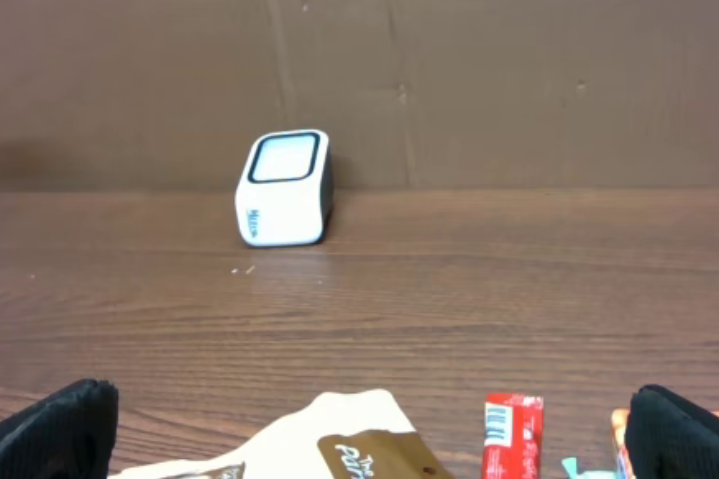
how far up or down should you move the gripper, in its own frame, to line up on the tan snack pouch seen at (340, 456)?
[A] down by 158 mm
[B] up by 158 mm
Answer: A
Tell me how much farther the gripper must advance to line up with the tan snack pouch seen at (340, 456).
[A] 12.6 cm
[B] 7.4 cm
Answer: A
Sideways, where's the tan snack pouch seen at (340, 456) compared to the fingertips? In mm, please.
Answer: left by 18 mm
